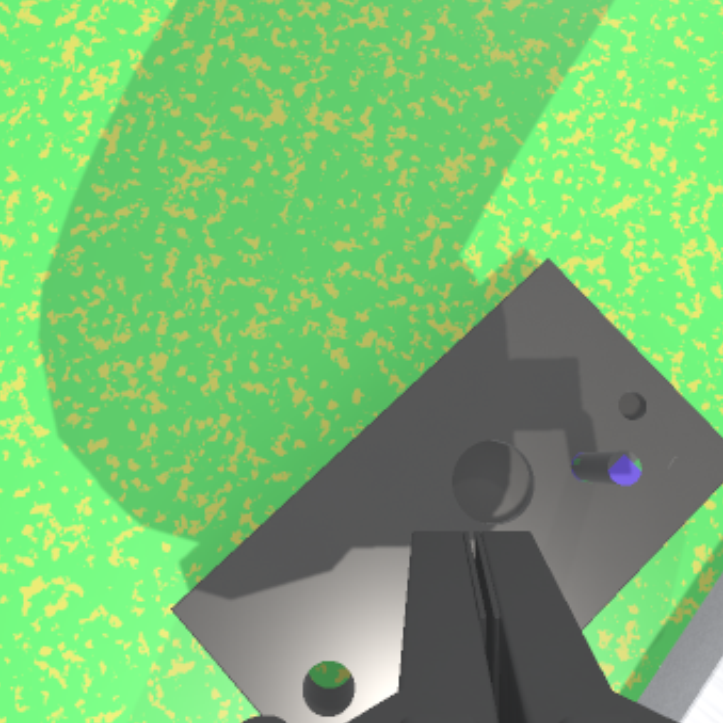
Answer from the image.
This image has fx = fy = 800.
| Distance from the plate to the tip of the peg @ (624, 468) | 3cm |
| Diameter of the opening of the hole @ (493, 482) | 2cm |
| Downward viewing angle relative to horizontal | 83 degrees |
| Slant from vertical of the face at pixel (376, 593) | 90 degrees |
